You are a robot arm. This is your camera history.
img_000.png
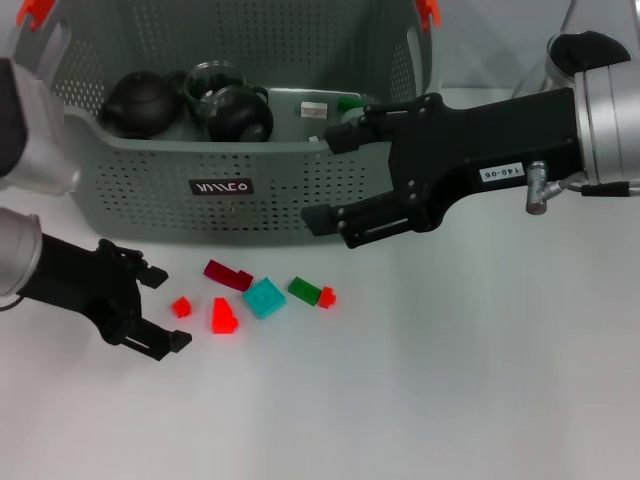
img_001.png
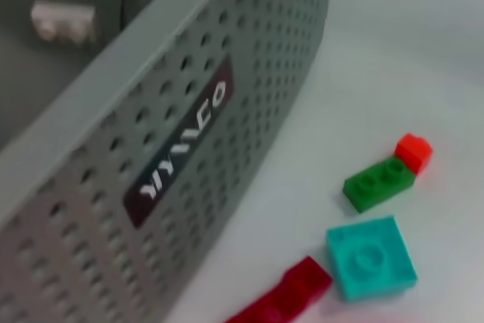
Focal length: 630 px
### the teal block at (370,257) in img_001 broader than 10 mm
yes

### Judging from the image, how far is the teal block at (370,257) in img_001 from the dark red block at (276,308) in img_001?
46 mm

